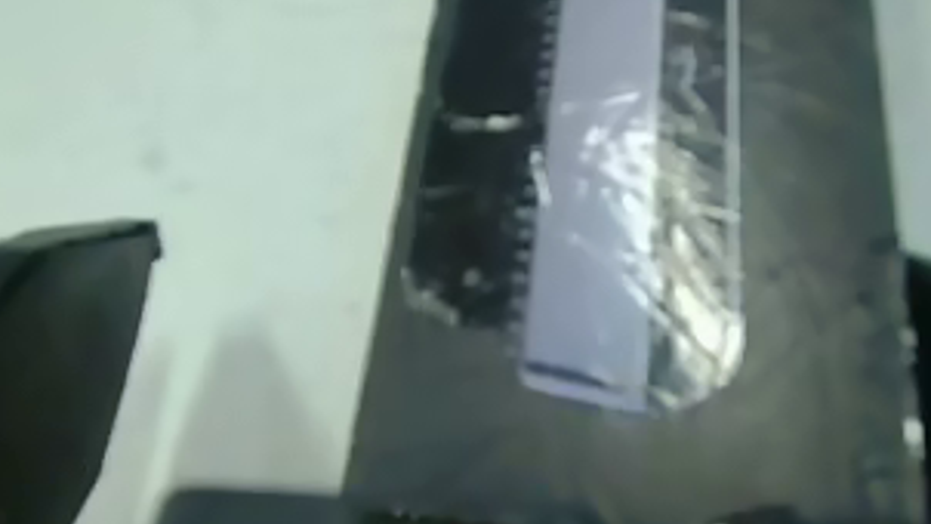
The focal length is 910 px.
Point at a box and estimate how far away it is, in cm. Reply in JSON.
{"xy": [722, 220], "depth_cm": 9.2}
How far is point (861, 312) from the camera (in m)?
0.086
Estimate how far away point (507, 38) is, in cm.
10.7
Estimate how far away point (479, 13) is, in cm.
10.9
